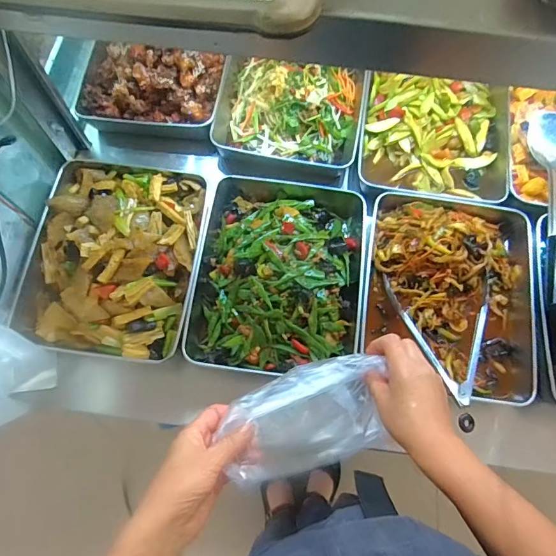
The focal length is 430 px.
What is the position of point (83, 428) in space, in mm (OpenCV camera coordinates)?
(-625, 482, 1382)

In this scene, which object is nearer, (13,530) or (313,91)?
(313,91)

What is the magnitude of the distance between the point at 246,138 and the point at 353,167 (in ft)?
0.632

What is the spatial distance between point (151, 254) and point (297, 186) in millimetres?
252

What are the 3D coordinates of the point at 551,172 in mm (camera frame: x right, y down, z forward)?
(438, -169, 689)

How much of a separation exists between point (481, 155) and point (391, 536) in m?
0.641

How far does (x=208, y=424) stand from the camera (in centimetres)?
45.8

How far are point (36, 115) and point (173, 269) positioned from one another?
29.7 cm

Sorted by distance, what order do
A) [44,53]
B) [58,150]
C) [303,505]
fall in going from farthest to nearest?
[303,505]
[44,53]
[58,150]

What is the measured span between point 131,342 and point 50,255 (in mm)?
184

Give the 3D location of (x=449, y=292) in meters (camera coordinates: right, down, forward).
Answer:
(0.256, 0.022, 0.645)

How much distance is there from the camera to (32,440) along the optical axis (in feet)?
4.306

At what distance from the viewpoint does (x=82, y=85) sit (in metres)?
0.733

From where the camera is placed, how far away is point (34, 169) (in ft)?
2.245

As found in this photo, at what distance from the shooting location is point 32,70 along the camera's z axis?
0.601 metres

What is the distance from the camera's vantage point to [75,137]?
727 mm

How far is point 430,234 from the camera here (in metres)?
0.635

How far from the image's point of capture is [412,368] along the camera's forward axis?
1.522 ft

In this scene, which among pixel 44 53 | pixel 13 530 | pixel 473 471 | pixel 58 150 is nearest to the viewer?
pixel 473 471

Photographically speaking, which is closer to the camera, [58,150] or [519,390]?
[519,390]

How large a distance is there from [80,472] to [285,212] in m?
1.177

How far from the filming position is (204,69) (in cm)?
73.5

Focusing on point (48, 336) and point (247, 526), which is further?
point (247, 526)
